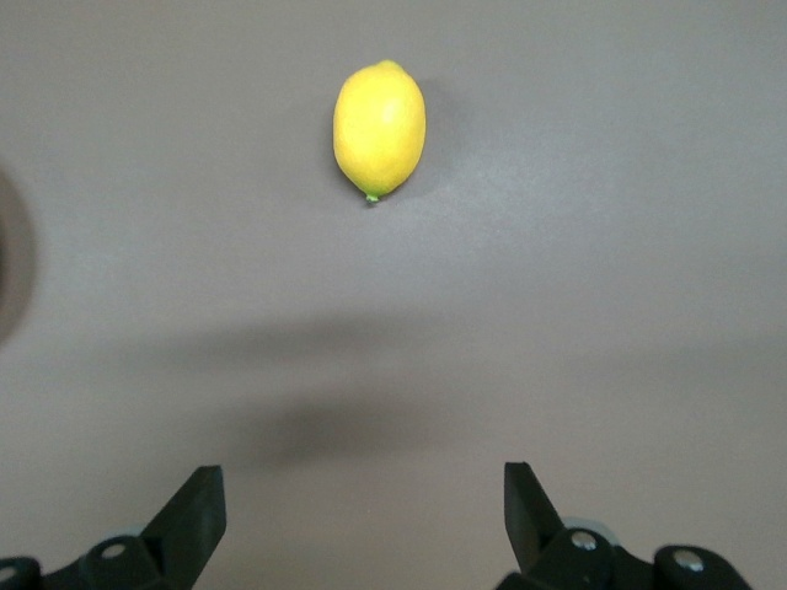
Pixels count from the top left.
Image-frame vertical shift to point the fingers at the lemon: up
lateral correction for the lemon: 0.3 centimeters to the right
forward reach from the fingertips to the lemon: 16.1 centimeters
